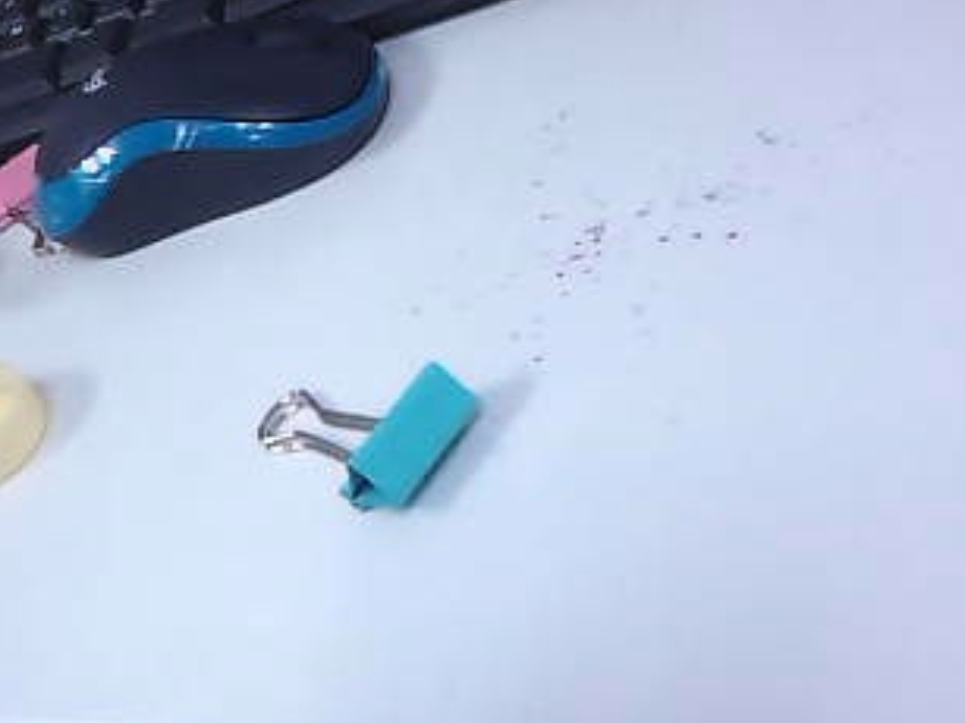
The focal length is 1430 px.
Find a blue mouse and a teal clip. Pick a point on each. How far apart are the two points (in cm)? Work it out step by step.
Blue mouse: at (205, 124), depth ≈ 34.2 cm
Teal clip: at (388, 469), depth ≈ 24.3 cm
Gap across the image ≈ 8.0 cm
Depth gap = 34.2 - 24.3 = 9.9 cm
Distance = sqrt(gap across the image^2 + depth gap^2) = sqrt(8.0^2 + 9.9^2) = 12.7 cm
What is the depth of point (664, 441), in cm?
23.3
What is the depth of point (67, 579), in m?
0.279
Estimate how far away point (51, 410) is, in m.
0.328
